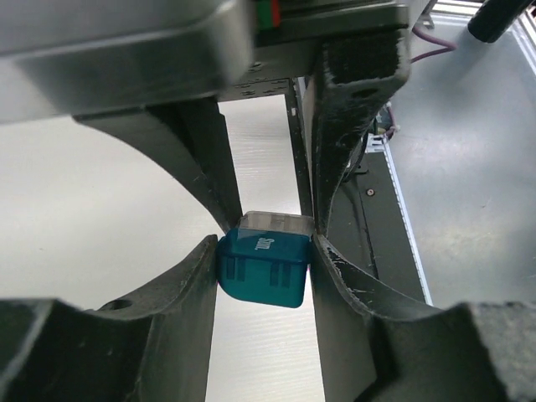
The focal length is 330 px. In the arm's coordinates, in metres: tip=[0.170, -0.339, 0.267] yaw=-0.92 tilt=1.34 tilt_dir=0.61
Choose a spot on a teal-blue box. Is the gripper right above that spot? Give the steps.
Teal-blue box: pixel (263, 264)
Where the gripper would land: (266, 242)
Error right in the image ≈ -0.002 m
Error up in the image ≈ -0.011 m
Image right, in the arm's axes = (cos(yaw), sin(yaw)) = (cos(-0.92), sin(-0.92)) = (0.606, -0.796)
Image up, in the arm's axes = (-sin(yaw), cos(yaw)) = (0.796, 0.606)
Move = error right × image right + error up × image up = -0.002 × (0.606, -0.796) + (-0.011) × (0.796, 0.606) = (-0.010, -0.005) m
New position = tip + move = (0.170, -0.339) + (-0.010, -0.005) = (0.160, -0.344) m
Length of the move = √((-0.010)² + (-0.005)²) = 0.011 m
Lined up (within 0.02 m)? 0.011 < 0.02, so yes
